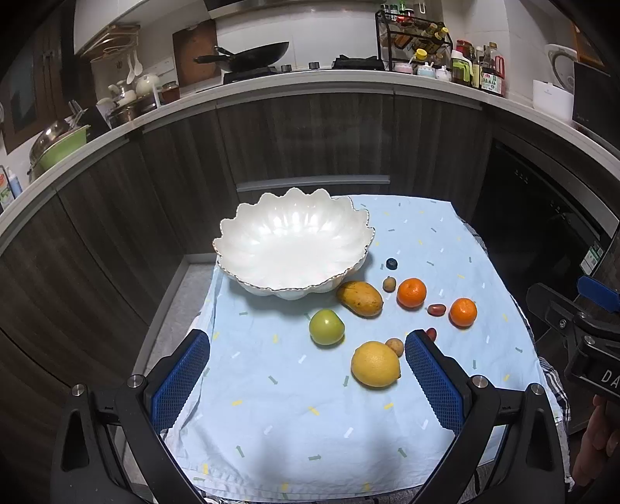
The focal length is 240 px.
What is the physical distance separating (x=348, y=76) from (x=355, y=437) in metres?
0.834

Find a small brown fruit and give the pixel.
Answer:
(395, 346)

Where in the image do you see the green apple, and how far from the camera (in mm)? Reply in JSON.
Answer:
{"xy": [326, 327], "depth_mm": 299}

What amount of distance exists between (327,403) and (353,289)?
0.558ft

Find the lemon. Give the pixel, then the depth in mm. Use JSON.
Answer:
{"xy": [374, 363], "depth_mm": 247}

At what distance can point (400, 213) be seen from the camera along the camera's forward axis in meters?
0.534

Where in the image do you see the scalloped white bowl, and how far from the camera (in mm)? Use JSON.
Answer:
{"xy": [232, 242], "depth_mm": 438}

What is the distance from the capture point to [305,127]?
2.285ft

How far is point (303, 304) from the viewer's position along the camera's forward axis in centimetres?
37.5

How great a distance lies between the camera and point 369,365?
248 mm

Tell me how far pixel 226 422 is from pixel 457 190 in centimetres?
104.6

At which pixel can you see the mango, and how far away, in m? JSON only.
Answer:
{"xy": [359, 297], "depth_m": 0.340}

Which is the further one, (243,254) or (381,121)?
(381,121)

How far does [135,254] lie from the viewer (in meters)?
0.751

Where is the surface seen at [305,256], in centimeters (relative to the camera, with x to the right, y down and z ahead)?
(-0.4, -1.5, 44.9)

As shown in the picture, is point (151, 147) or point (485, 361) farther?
point (151, 147)

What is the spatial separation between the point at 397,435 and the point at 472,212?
96.1cm

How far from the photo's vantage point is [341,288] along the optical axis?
1.202 ft

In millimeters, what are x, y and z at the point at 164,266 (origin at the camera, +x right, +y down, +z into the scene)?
(-655, 9, 953)

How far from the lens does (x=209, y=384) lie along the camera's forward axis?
0.919ft

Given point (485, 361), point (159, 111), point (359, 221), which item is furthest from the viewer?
point (159, 111)

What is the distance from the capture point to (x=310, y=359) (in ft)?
1.004
